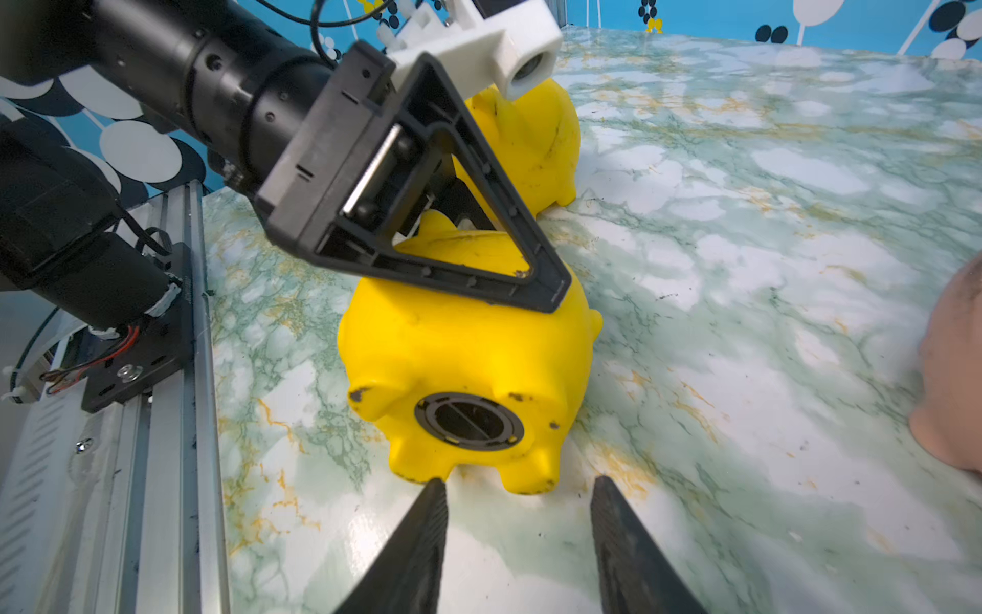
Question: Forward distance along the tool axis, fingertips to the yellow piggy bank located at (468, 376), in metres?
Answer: 0.031

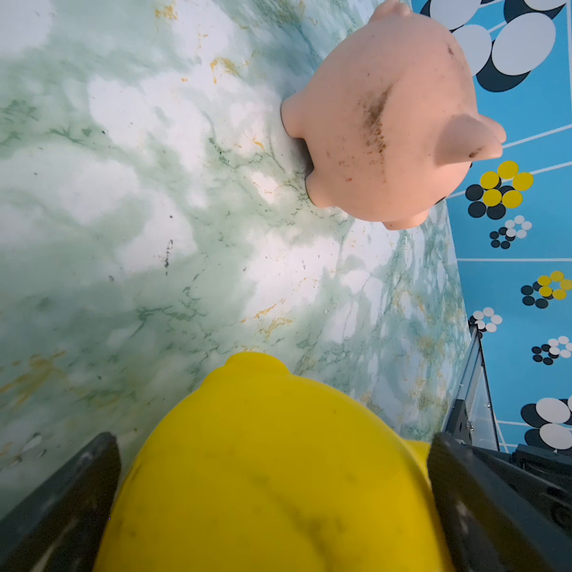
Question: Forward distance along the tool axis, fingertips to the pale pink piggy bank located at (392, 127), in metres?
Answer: 0.123

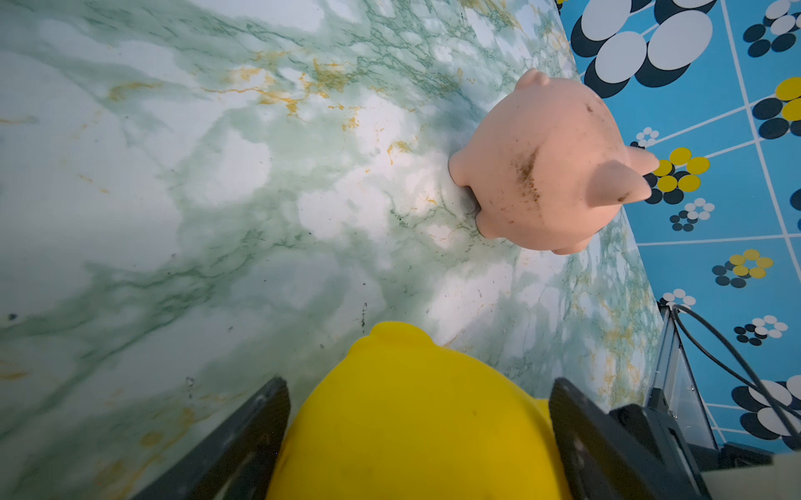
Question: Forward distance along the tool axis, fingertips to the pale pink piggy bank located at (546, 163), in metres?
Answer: 0.107

